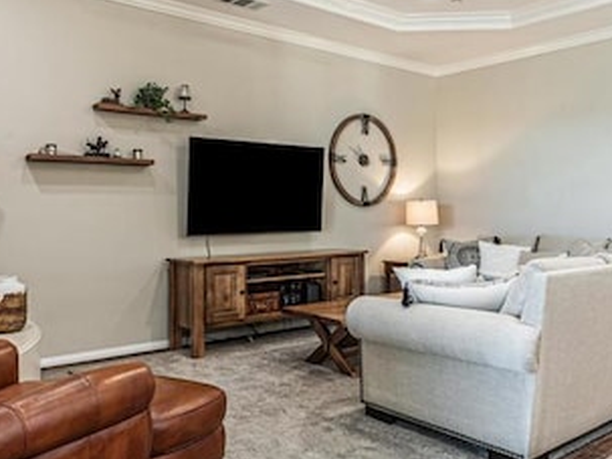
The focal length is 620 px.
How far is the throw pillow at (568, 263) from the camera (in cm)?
279.1
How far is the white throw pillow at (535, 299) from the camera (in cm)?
259.6
